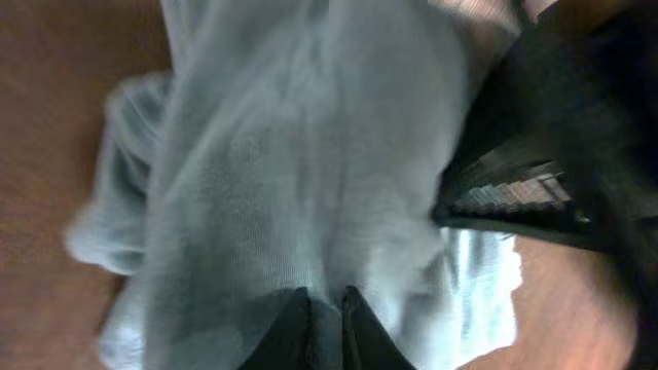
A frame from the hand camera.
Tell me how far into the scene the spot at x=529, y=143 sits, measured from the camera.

Around 9.8 centimeters.

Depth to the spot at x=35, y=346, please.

I'd say 12.2 centimeters.

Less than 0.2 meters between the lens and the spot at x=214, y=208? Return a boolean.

true

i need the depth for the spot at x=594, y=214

About 10.3 centimeters from the camera.

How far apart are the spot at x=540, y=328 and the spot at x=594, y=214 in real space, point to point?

I'd say 17.0 centimeters.

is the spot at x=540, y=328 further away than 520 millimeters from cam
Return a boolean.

false

